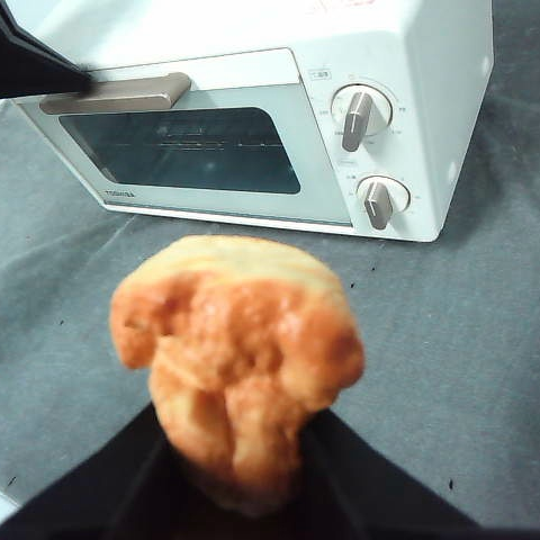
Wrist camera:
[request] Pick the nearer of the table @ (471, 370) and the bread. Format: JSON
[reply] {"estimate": "bread"}
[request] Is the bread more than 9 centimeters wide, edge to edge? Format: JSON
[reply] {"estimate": false}
